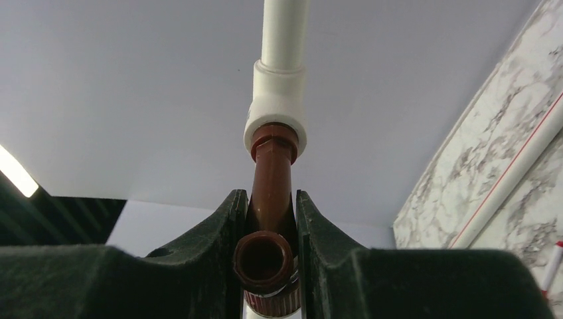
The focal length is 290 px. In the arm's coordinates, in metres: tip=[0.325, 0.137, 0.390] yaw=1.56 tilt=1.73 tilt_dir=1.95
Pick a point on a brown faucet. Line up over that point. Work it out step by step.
Brown faucet: pixel (266, 250)
Going straight down, the gripper lands: right of the picture
Error right in the picture ≈ -0.027 m
Error up in the picture ≈ -0.040 m
Picture right, in the arm's axes = (cos(yaw), sin(yaw)) = (cos(1.56), sin(1.56)) = (0.011, 1.000)
Picture up, in the arm's axes = (-sin(yaw), cos(yaw)) = (-1.000, 0.011)
Move = error right * picture right + error up * picture up = -0.027 * (0.011, 1.000) + (-0.040) * (-1.000, 0.011) = (0.040, -0.027) m
Goal = tip + move = (0.325, 0.137) + (0.040, -0.027) = (0.365, 0.110) m
Distance to move = sqrt(0.040^2 + (-0.027)^2) = 0.048 m
Already lined up (within 0.02 m)? 0.048 >= 0.02, so no
